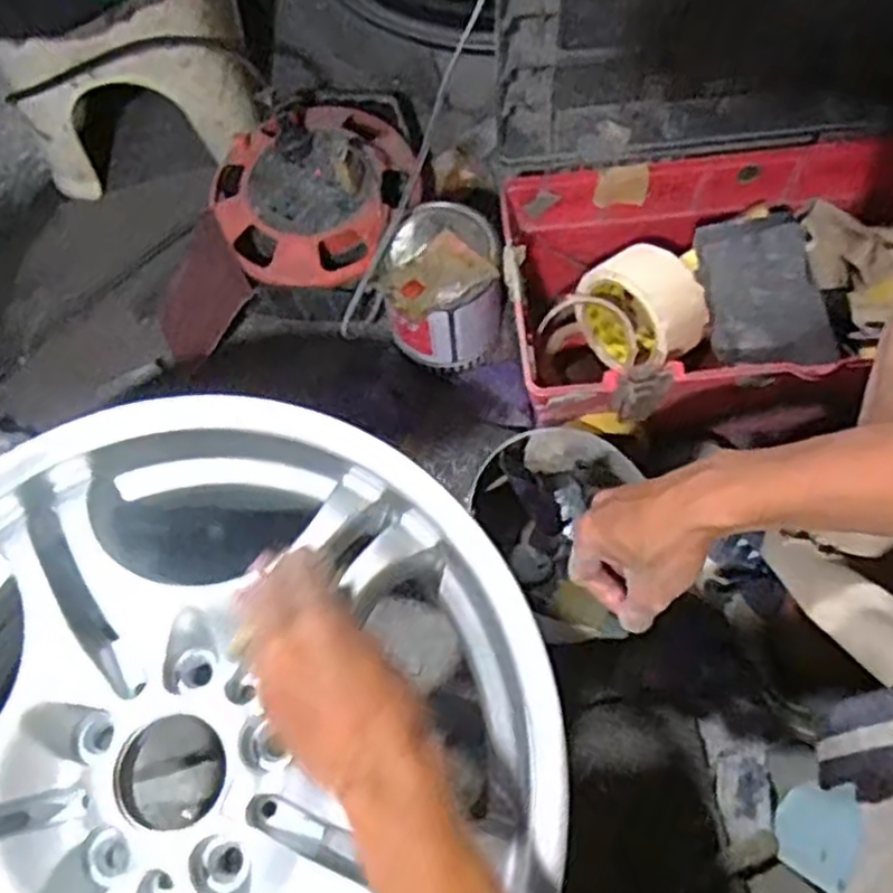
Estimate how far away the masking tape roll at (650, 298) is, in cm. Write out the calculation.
Opposite edges: (574, 310), (709, 310)
True size ≈ 11.1 cm
Size in the image = 709 − 574 = 135 px
Focal length ≈ 800 px
Distance from the camera = focal length × true size ÷ size in the image = 800 × 11.1 ÷ 135 = 65.8 cm
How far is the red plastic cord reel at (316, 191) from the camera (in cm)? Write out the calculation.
Opposite edges: (215, 173), (410, 173)
True size ≈ 17.9 cm
Size in the image = 410 − 215 = 195 px
Distance from the camera = focal length × true size ÷ size in the image = 800 × 17.9 ÷ 195 = 73.4 cm
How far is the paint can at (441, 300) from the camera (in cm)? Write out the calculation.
Opposite edges: (441, 201), (441, 371)
True size ≈ 15.1 cm
Size in the image = 371 − 201 = 170 px
Distance from the camera = focal length × true size ÷ size in the image = 800 × 15.1 ÷ 170 = 71.1 cm
